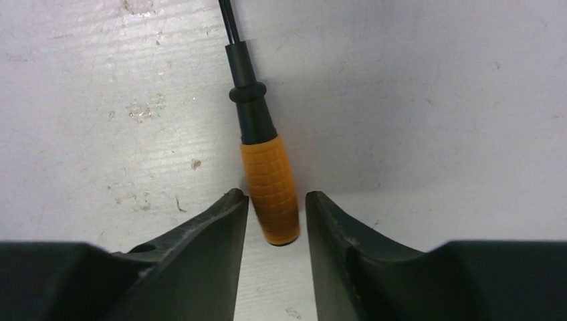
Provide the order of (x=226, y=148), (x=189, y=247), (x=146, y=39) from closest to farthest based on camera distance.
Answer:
1. (x=189, y=247)
2. (x=146, y=39)
3. (x=226, y=148)

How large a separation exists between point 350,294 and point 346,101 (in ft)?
0.313

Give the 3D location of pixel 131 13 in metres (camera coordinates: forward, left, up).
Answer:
(0.118, 0.061, 0.060)

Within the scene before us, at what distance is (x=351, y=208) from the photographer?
163 mm

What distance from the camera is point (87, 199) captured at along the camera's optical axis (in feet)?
0.507

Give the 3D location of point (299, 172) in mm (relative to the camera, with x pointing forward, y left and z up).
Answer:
(152, -10, -6)

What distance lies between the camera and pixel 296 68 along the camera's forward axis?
0.130m

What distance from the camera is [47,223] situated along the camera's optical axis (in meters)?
0.160

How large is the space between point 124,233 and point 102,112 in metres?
0.071

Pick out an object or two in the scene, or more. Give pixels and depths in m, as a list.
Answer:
- screwdriver (271, 187): 0.137 m

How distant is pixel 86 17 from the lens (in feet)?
0.386

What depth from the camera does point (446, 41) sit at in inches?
5.00

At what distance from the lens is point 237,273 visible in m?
0.121

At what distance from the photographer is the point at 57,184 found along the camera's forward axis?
0.492 ft

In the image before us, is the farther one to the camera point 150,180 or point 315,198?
point 150,180

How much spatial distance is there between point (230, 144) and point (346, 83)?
0.062 metres

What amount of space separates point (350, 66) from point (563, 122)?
0.116m

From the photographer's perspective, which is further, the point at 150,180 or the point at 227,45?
the point at 150,180
